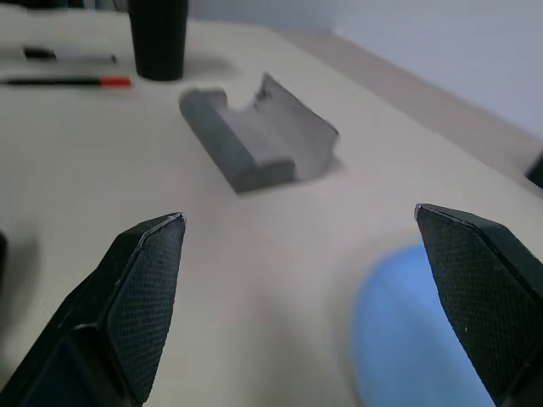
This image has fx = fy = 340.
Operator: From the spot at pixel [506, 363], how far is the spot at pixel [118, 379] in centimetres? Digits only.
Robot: 7.3
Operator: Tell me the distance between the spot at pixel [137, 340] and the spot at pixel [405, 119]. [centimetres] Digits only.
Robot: 50.6
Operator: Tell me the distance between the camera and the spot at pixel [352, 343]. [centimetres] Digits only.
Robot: 19.1
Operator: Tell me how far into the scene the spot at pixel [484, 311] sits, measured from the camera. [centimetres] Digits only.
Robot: 7.0
